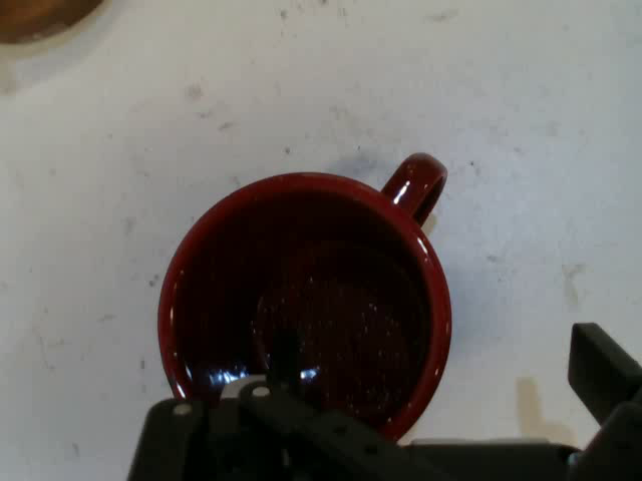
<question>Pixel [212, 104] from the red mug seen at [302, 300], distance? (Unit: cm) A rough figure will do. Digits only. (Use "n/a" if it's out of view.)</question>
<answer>12</answer>
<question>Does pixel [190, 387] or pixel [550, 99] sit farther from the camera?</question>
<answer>pixel [550, 99]</answer>
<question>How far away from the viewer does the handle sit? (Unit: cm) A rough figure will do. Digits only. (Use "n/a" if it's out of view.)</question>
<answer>24</answer>
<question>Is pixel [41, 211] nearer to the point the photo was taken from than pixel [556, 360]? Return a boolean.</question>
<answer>false</answer>
